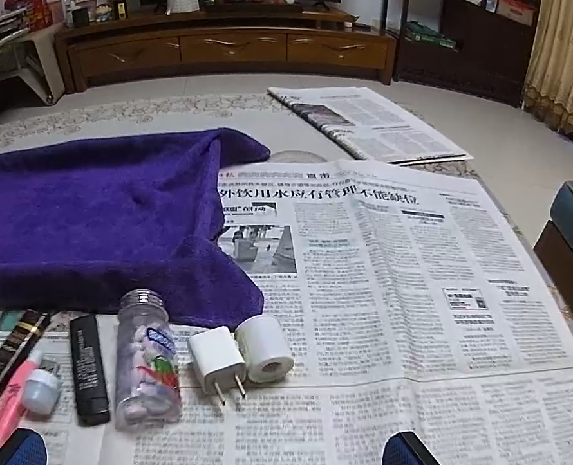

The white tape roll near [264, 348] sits 8.7 inches from the camera.
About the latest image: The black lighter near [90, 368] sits 8.3 inches from the camera.
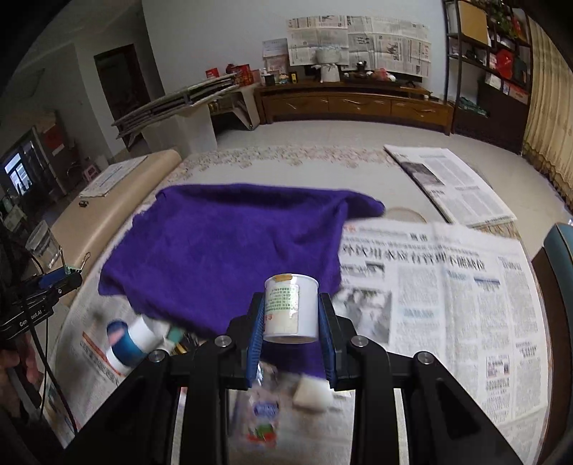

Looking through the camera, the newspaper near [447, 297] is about 7.7 inches away.
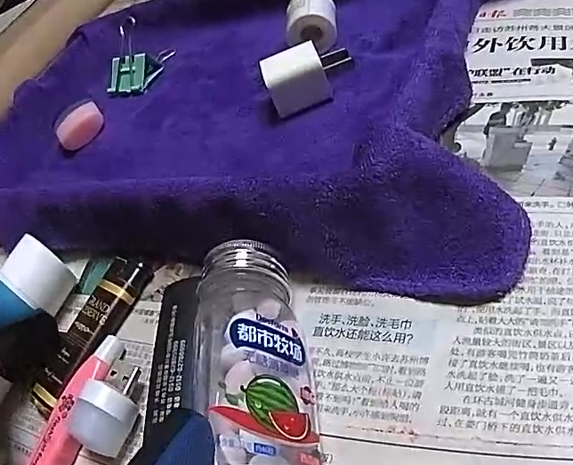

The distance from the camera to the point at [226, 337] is 6.2 inches.
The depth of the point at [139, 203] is 8.7 inches.
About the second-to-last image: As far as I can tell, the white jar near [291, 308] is 3.7 inches from the camera.
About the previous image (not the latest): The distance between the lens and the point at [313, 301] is 4.0 inches.
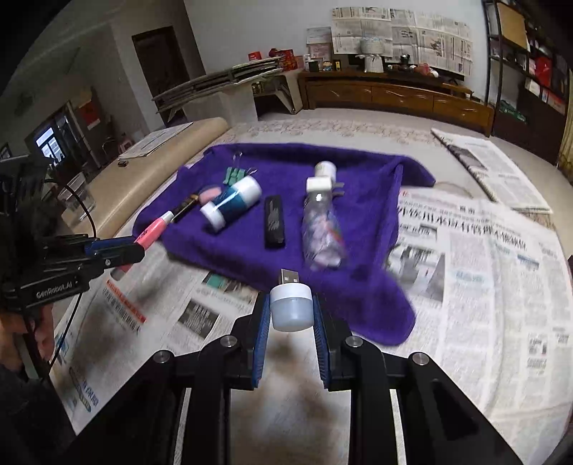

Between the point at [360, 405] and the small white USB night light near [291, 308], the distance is 2.5 inches.
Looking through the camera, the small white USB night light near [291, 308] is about 4.2 inches away.
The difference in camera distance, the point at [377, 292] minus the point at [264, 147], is -7.7 inches.
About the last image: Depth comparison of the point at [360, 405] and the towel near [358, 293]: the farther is the towel near [358, 293].
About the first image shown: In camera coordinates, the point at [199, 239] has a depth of 10.4 inches.
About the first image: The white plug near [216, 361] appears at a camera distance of 8.3 inches.
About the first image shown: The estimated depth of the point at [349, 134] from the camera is 19.9 inches.
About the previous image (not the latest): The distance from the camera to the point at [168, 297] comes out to 8.4 inches.
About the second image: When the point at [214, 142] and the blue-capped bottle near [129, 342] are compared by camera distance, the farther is the point at [214, 142].
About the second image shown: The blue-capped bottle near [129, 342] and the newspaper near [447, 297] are 13.9 inches apart.
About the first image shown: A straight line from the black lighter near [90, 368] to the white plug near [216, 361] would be 3.2 inches long.
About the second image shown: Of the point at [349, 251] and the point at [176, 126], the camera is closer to the point at [349, 251].
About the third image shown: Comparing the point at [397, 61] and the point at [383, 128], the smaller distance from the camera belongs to the point at [383, 128].
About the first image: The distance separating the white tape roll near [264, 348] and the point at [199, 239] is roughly 3.5 inches.
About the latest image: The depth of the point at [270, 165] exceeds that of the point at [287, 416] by 8.7 inches.
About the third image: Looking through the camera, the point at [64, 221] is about 10.0 inches away.
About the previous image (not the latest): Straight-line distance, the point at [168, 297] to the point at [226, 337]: 2.4 inches.
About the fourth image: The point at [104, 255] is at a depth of 5.3 inches.
